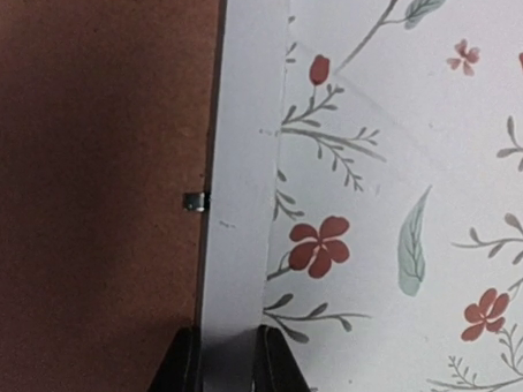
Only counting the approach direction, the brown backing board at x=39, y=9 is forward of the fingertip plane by 4 cm.
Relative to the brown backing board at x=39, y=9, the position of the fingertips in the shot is lower.
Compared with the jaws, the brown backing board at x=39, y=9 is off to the left.
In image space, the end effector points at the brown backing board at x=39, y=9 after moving up.
